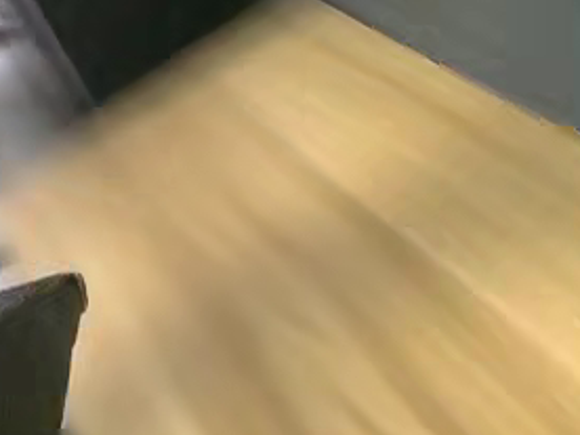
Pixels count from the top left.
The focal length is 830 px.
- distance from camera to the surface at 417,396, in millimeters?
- about 329 millimeters
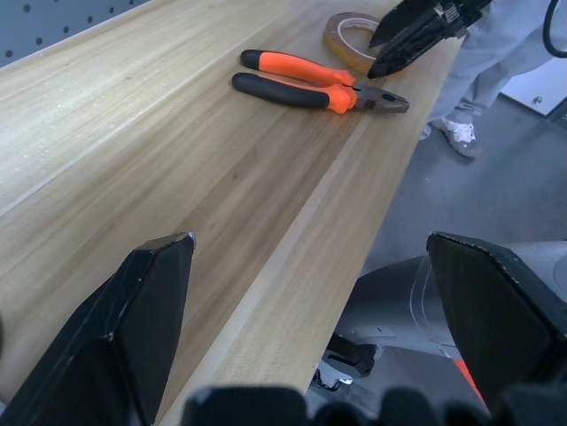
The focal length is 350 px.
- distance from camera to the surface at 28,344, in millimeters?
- about 162 millimeters
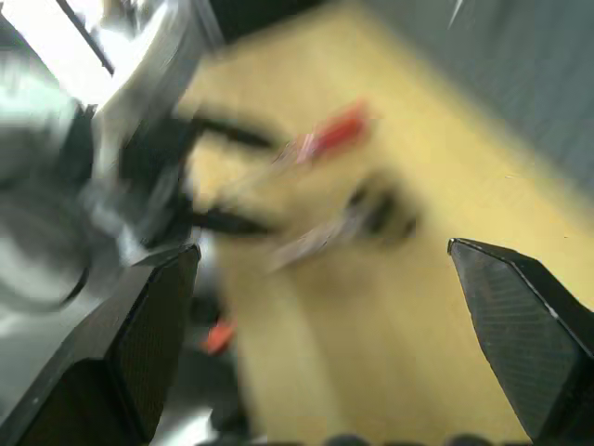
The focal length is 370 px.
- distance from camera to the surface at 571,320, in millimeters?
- about 63 millimeters
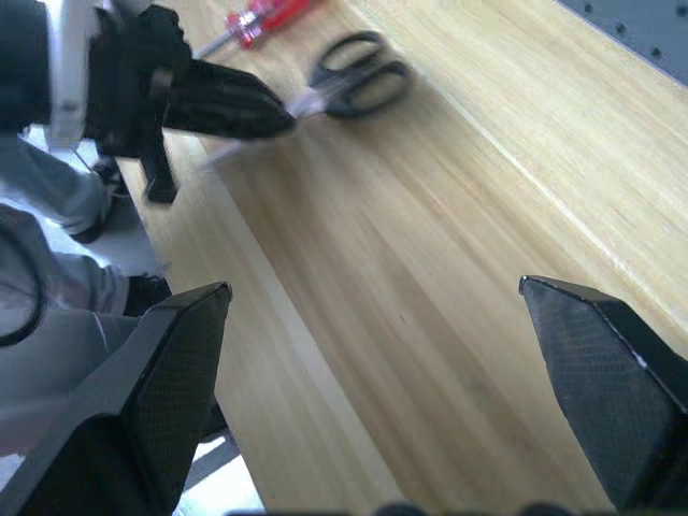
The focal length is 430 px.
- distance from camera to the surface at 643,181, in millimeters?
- about 206 millimeters
